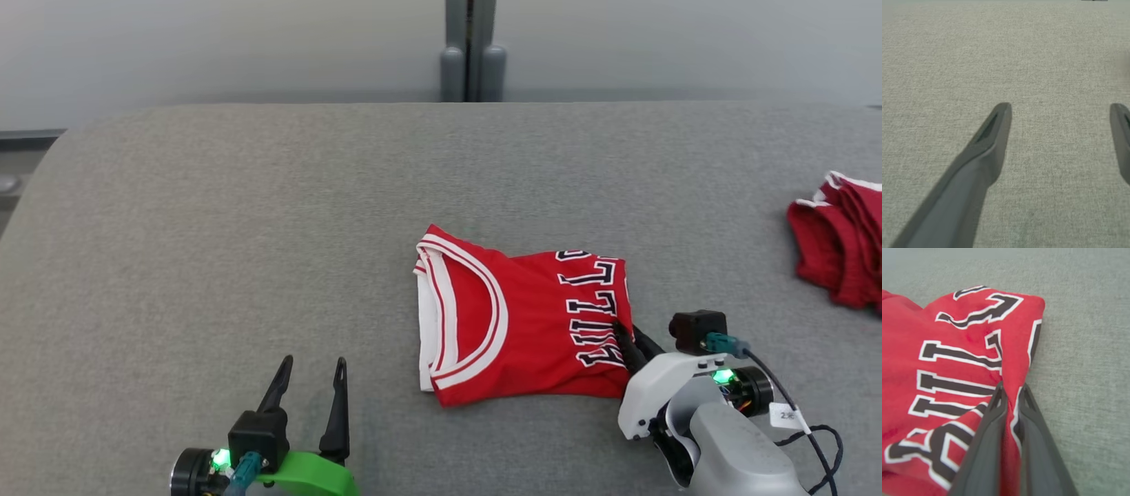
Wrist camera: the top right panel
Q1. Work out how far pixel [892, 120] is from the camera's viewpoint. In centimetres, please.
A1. 21.8

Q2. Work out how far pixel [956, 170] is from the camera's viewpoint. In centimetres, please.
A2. 7.6

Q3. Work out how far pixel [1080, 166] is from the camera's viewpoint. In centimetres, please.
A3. 16.9

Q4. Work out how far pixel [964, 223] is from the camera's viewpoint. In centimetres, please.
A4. 7.0

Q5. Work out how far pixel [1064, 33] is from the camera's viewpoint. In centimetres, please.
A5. 28.2

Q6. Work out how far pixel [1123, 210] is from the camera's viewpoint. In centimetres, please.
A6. 14.7

